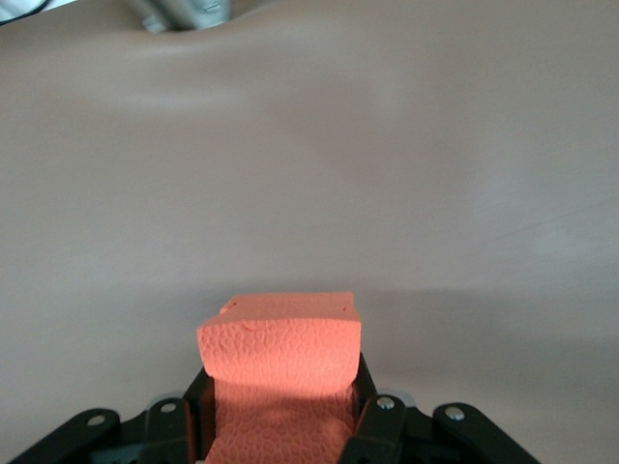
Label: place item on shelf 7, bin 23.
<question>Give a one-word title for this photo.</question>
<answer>Gripped</answer>
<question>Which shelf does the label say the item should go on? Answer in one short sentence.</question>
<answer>The label says it should go on shelf 7.</answer>
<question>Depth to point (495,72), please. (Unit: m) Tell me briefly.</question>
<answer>0.287 metres or so.</answer>
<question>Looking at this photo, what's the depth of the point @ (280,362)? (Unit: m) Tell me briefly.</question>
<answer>The point @ (280,362) sits about 0.133 metres away.</answer>
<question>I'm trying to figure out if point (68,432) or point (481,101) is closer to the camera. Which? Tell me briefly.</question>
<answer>Should be point (68,432).</answer>
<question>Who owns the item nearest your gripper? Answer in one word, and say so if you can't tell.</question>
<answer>Unknown</answer>
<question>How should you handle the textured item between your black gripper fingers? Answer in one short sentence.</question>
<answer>Keep a steady, gentle grip so it doesn't slip or get crushed.</answer>
